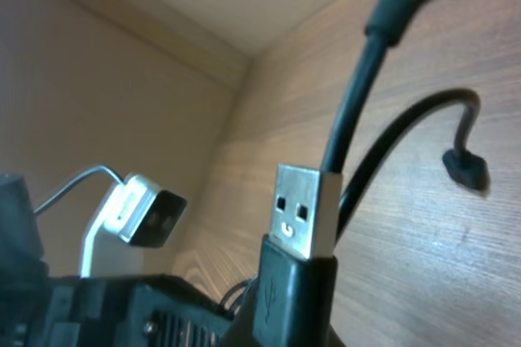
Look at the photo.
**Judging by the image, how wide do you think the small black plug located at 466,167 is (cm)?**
2.6 cm

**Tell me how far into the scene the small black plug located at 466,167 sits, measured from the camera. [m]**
0.254 m

